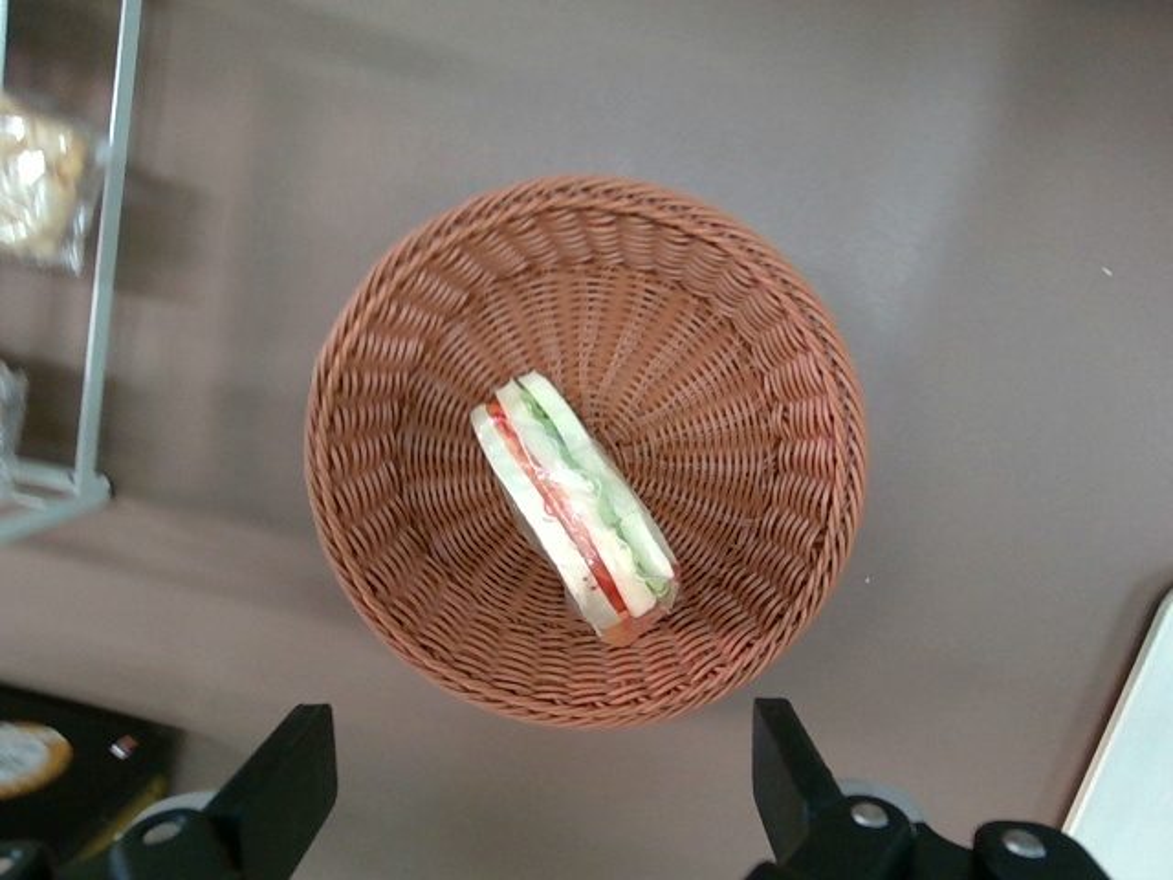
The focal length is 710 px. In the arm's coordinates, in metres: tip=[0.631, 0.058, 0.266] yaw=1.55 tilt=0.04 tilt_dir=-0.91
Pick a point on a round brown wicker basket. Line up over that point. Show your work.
Round brown wicker basket: pixel (682, 338)
Where the gripper would land: (574, 489)
Gap right in the picture: about 0.059 m
Gap up in the picture: about 0.068 m
Picture right, in the arm's axes = (cos(yaw), sin(yaw)) = (cos(1.55), sin(1.55)) = (0.021, 1.000)
Picture up, in the arm's axes = (-sin(yaw), cos(yaw)) = (-1.000, 0.021)
Move = gap right * picture right + gap up * picture up = 0.059 * (0.021, 1.000) + 0.068 * (-1.000, 0.021) = (-0.067, 0.060) m
Goal = tip + move = (0.631, 0.058) + (-0.067, 0.060) = (0.564, 0.118) m
Distance to move = sqrt((-0.067)^2 + 0.060^2) = 0.090 m
Already lined up (within 0.02 m)? 0.090 >= 0.02, so no
